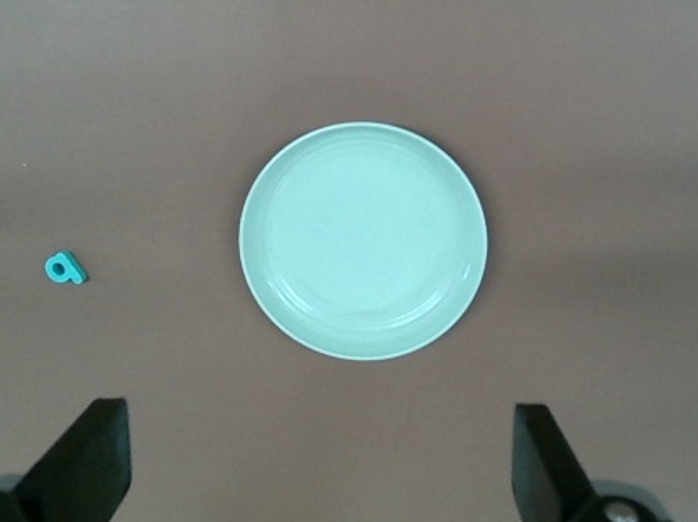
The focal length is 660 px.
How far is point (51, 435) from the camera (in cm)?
60.4
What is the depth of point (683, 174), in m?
0.519
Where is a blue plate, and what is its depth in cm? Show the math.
Pixel: (360, 227)
Opposite edges: (240, 240), (485, 240)
Size in the image = 485 − 240 = 245 px
Actual size ≈ 19.6 cm
Depth = focal length × actual size / size in the image = 660 × 19.6 / 245 = 52.8 cm
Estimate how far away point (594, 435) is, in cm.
57.0
